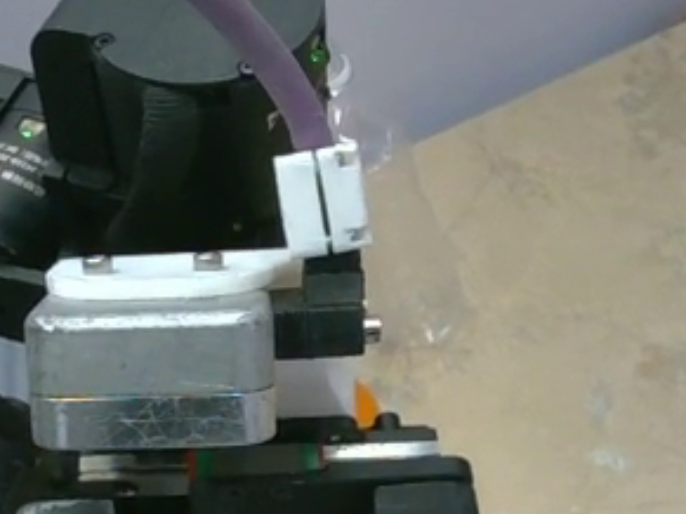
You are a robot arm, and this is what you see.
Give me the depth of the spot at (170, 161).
Looks like 24.3 cm.
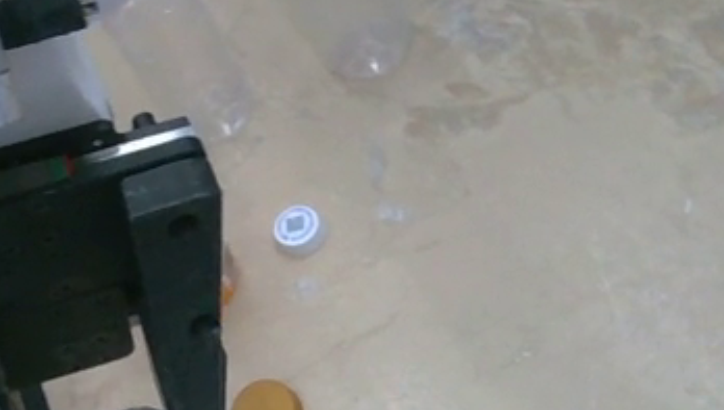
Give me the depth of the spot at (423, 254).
Looks like 54.5 cm.
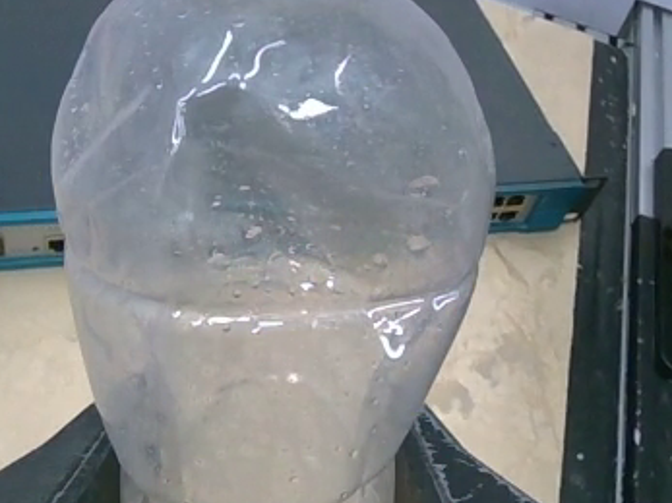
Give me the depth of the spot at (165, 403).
Looks like 9.7 cm.
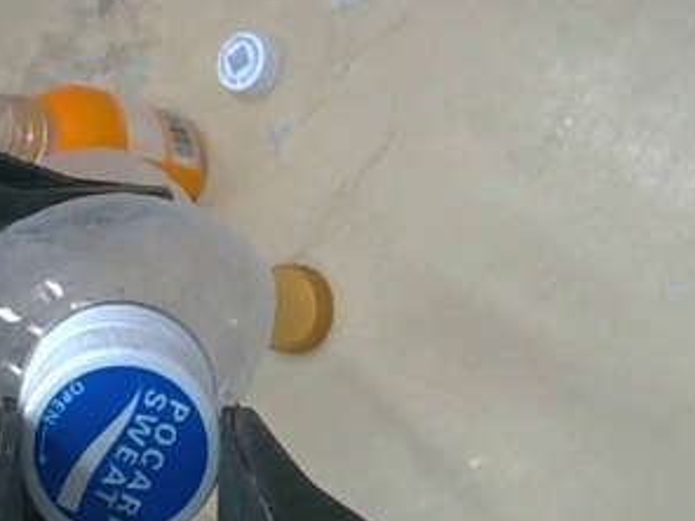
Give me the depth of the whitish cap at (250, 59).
Looks like 49.0 cm.
